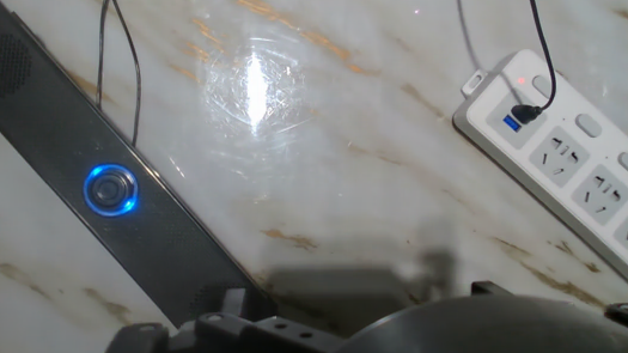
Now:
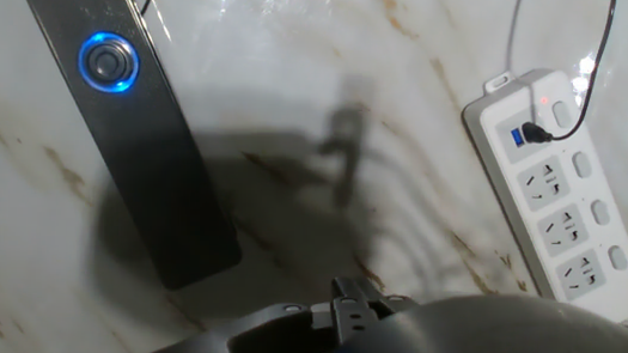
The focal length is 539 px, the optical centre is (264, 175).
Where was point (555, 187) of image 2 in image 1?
[573, 156]
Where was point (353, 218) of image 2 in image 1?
[391, 258]
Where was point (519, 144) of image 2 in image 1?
[517, 128]
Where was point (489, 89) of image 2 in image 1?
[468, 91]
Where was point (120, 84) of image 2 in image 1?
[126, 205]
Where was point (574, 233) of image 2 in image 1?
[615, 194]
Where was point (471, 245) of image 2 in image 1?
[520, 245]
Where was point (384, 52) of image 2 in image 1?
[356, 95]
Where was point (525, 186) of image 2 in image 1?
[542, 165]
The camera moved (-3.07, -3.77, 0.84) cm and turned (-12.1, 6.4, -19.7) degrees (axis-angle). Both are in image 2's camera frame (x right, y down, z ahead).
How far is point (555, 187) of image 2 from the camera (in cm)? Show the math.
Same point in image 1: (573, 156)
Lens distortion: small
Without the rotation = (573, 156) rotated by (12.1, -6.4, 19.7) degrees = (509, 138)
Disparity in y = 138 - 187 = -49 px
Pixels from centre = 138 - 175 = -37 px
Depth = (focal length × move down - pixels from centre × move ahead) / disparity = (539 × (-3.77) - (-37) × 0.84) / (-49) = (-2032.03 - (-31.08)) / (-49) = -2000.95 / (-49) = 40.8 cm
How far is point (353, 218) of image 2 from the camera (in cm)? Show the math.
Same point in image 1: (391, 258)
Lens distortion: small
Without the rotation = (391, 258) rotated by (12.1, -6.4, 19.7) degrees = (313, 172)
Disparity in y = 172 - 218 = -46 px
Pixels from centre = 172 - 175 = -3 px
Depth = (focal length × move down - pixels from centre × move ahead) / disparity = (539 × (-3.77) - (-3) × 0.84) / (-46) = (-2032.03 - (-2.52)) / (-46) = -2029.51 / (-46) = 44.1 cm
